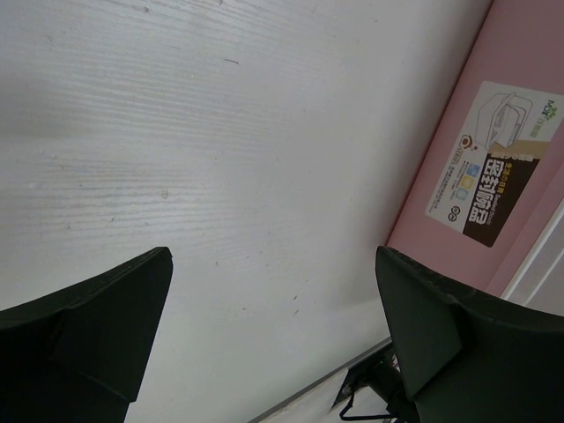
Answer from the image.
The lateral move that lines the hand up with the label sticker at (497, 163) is 22 centimetres to the right.
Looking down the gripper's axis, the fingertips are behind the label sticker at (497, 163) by 17 centimetres.
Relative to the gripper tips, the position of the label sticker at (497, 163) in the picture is higher.
